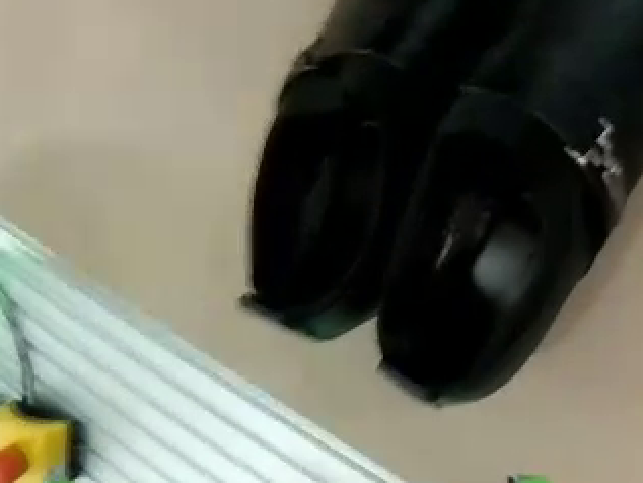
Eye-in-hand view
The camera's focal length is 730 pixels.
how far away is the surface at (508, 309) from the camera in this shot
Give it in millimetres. 275
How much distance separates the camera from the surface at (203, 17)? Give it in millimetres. 424
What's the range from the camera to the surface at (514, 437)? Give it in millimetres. 359
